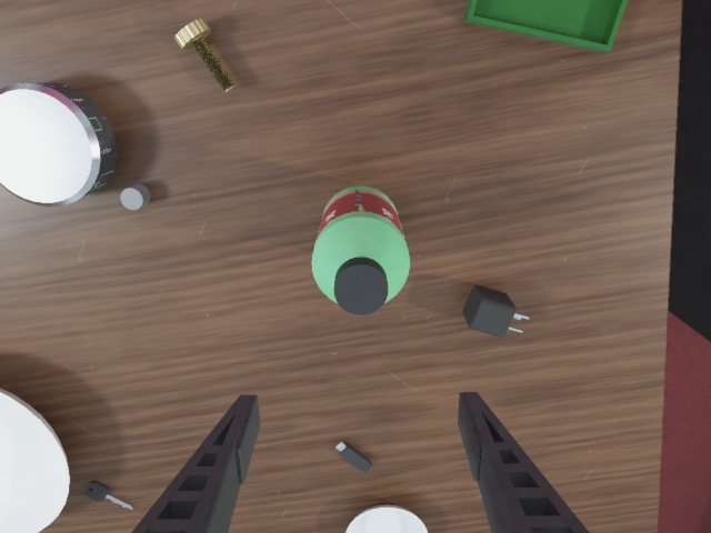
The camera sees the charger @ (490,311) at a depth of 393 millimetres.
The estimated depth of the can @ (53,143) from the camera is 348 millimetres.
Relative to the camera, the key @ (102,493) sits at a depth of 497 millimetres.
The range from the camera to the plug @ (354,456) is 474 millimetres.
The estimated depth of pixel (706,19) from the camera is 709 millimetres.
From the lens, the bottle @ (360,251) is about 289 millimetres away.
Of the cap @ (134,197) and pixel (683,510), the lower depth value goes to the cap @ (134,197).
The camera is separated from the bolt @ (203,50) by 345 millimetres.
